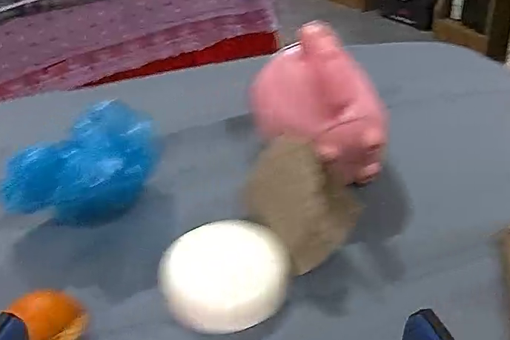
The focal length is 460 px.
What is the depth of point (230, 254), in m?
0.220
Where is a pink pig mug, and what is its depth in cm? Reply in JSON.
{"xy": [314, 93], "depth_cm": 24.9}
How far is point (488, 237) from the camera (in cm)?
23.8
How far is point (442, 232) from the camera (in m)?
0.245
